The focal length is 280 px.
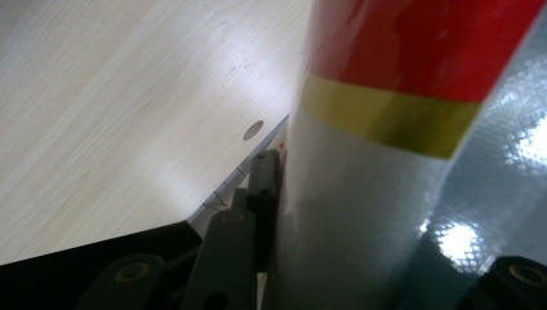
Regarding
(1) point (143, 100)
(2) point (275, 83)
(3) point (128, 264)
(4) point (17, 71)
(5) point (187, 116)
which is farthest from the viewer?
(2) point (275, 83)

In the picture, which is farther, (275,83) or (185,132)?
(275,83)

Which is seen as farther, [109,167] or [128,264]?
[109,167]

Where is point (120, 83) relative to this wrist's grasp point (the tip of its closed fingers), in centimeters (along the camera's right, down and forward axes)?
(-13.2, -6.4, 11.4)

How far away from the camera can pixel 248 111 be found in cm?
46.0

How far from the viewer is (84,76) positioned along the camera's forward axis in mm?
198

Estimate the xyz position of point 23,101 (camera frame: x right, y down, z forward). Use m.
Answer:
(-0.161, -0.034, 0.180)

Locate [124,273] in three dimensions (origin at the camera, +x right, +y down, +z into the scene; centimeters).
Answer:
(-3.2, 2.6, 6.1)

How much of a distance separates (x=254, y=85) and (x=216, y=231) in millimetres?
357

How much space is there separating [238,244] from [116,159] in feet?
0.911

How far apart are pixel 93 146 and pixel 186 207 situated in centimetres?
33.5

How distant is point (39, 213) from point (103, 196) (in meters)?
0.066

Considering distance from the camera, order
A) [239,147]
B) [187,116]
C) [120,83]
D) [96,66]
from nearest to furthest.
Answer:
[96,66] → [120,83] → [187,116] → [239,147]

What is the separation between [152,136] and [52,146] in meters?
0.101

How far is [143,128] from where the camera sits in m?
0.291

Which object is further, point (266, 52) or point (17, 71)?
point (266, 52)

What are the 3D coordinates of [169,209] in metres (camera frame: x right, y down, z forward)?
(-0.190, 0.101, 0.516)

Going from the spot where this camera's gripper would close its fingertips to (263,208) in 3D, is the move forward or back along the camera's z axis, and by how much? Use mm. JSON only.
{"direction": "back", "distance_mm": 28}

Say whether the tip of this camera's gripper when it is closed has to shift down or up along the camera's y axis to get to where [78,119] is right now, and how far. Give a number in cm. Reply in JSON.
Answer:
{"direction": "up", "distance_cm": 3.5}

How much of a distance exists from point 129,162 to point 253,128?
25.9cm

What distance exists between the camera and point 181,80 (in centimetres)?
27.9

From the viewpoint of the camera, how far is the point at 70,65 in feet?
0.604

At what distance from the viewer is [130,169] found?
1.077 feet

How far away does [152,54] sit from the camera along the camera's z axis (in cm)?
22.9

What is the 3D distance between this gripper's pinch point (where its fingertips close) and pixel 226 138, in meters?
0.371

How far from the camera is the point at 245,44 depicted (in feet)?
1.037

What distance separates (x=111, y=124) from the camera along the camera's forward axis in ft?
0.827
